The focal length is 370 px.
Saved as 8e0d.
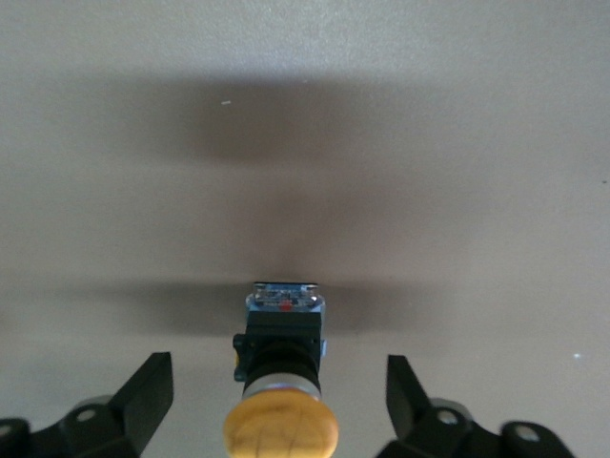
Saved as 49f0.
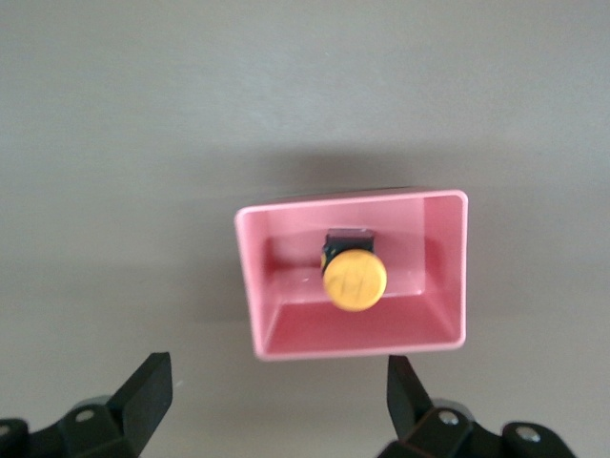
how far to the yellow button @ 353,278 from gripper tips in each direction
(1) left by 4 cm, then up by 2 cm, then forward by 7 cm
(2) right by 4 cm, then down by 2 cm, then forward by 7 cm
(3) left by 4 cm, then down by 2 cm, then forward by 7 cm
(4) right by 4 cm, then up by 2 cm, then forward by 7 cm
4

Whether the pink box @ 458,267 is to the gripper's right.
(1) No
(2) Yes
2

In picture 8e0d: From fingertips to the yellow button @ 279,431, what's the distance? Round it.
5 cm

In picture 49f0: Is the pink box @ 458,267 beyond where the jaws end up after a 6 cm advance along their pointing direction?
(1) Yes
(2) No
1

